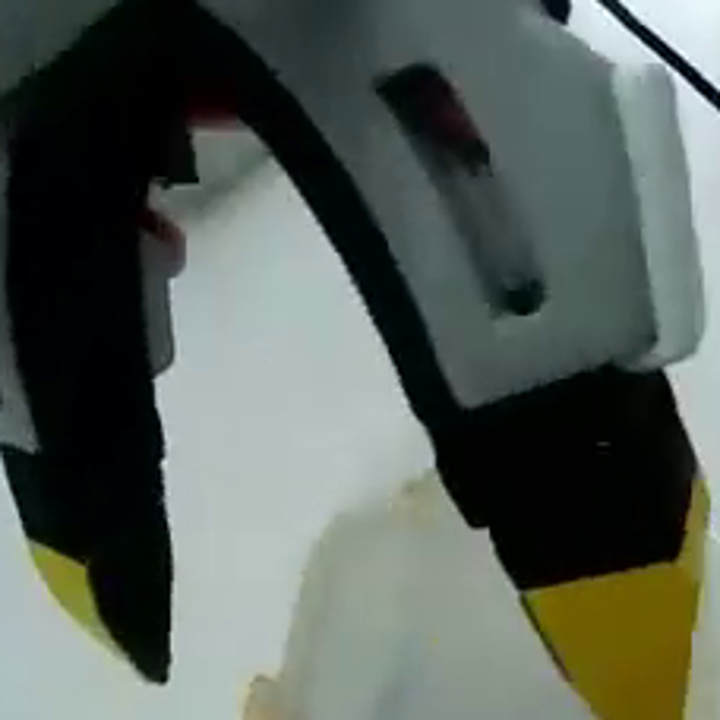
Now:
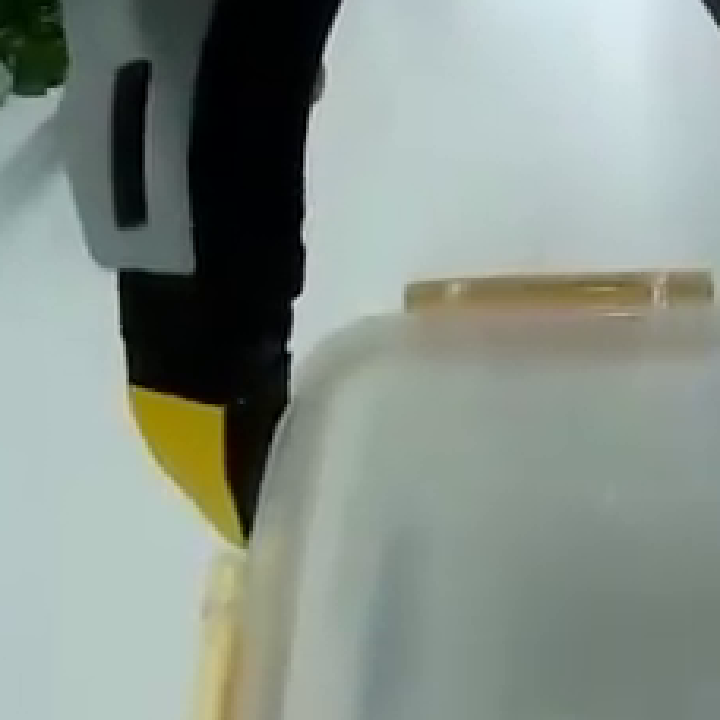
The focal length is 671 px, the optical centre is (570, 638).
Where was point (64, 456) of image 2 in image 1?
[79, 694]
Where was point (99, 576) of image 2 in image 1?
out of view
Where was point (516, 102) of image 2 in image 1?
hidden
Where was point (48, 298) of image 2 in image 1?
hidden
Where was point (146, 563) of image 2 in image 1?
out of view
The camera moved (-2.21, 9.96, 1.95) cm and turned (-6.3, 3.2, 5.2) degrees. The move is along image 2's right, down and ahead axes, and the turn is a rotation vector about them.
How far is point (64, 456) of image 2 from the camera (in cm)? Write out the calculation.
Same point in image 1: (79, 694)
Lens distortion: too large to triangulate
Depth ~ 22.1 cm
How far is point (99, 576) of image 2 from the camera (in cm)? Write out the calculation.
Same point in image 1: out of view, so can't triangulate
Depth ~ 20.0 cm
